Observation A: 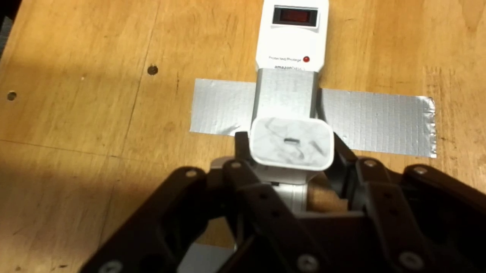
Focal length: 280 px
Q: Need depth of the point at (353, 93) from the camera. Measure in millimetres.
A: I'd estimate 220 mm.
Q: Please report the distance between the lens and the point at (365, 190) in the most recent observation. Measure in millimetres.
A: 103 mm from the camera.
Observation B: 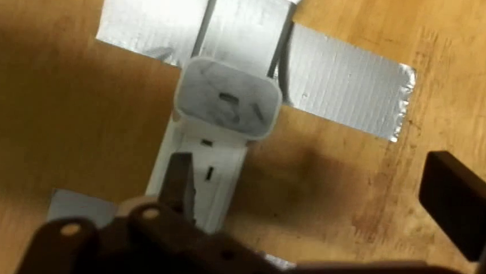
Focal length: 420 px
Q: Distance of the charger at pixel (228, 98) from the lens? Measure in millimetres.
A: Maybe 169 mm.
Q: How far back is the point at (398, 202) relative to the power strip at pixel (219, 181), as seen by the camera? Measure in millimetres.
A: By about 46 mm.
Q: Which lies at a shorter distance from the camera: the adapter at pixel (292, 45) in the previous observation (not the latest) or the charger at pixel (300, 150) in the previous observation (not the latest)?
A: The closer one is the charger.
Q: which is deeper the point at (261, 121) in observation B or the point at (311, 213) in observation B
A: That's the point at (311, 213) in observation B.
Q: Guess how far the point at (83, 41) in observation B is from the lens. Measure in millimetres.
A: About 229 mm.
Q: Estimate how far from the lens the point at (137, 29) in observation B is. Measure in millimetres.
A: I'd estimate 233 mm.
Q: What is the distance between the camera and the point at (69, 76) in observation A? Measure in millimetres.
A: Roughly 250 mm.
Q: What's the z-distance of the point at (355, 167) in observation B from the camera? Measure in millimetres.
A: Roughly 255 mm.
